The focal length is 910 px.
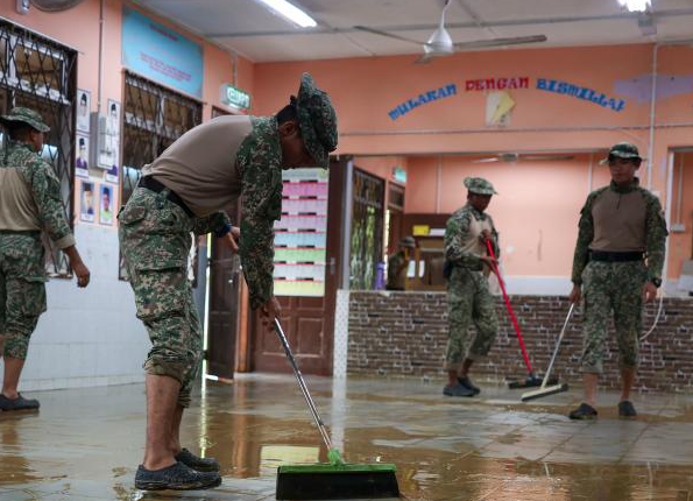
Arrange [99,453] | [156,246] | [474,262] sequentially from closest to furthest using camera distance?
1. [156,246]
2. [99,453]
3. [474,262]

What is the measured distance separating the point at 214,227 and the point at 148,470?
0.94 metres

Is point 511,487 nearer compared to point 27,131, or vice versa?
point 511,487

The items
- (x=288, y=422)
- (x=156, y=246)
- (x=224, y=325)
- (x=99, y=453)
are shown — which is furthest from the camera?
(x=224, y=325)

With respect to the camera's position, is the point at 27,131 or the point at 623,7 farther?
the point at 623,7

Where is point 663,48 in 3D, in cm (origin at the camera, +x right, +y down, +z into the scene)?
(306, -195, 873)

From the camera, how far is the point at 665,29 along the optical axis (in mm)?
8337

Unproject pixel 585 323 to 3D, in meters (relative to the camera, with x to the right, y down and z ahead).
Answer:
(1.51, 0.46, 5.63)

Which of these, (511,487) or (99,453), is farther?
(99,453)

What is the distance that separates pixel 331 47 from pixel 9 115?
15.2 feet

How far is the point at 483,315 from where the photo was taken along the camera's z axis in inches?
273

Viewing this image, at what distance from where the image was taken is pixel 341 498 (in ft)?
9.71

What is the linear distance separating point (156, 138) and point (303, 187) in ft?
6.36

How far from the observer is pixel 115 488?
123 inches

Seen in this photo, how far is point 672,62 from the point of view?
28.5 feet

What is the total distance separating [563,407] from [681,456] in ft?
7.02

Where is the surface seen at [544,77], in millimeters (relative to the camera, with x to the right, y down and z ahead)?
(1988, -1729, 9111)

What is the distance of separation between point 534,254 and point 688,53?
475cm

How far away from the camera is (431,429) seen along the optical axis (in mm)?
4902

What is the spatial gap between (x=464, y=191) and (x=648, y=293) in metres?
7.88

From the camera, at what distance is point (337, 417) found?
17.9 feet

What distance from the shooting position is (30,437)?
4.31 metres

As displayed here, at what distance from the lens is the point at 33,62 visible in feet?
22.8
